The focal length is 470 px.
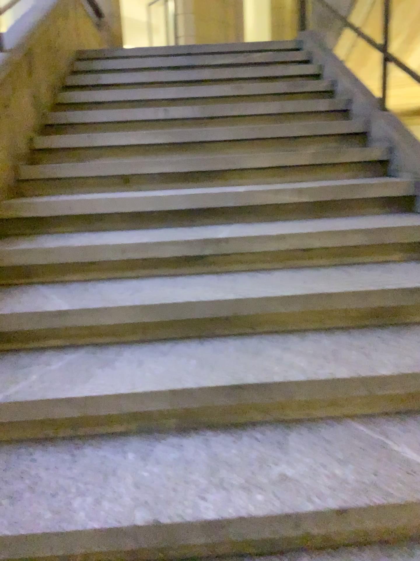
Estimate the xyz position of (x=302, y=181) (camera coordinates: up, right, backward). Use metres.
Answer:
(0.47, 0.48, -2.41)

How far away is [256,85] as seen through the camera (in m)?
3.26

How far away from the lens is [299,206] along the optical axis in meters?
2.28

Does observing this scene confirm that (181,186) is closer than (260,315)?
No

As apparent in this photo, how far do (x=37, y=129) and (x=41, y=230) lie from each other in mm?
960

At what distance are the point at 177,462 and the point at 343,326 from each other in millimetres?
776

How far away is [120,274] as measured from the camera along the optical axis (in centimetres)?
189

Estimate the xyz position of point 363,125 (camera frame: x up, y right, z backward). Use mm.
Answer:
(852, 881, -2680)

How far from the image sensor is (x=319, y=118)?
2.82m

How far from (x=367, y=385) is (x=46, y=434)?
0.94 m

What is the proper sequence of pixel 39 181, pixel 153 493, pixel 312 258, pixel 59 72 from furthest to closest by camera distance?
pixel 59 72 → pixel 39 181 → pixel 312 258 → pixel 153 493

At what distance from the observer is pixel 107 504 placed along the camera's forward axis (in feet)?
3.56

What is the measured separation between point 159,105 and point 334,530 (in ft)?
8.87

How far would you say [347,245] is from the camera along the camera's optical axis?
1.92 metres

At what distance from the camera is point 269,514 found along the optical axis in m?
1.04

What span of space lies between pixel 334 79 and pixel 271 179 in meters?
1.27

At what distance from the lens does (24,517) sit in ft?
3.48

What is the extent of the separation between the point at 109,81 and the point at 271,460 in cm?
308

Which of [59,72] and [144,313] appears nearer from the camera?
[144,313]

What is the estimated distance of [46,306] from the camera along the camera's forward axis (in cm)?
161

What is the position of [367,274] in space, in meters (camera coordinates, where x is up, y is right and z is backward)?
(0.00, 0.59, -1.73)

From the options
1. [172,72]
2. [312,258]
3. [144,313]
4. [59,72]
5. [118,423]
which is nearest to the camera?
[118,423]

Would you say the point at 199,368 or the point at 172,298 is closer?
the point at 199,368
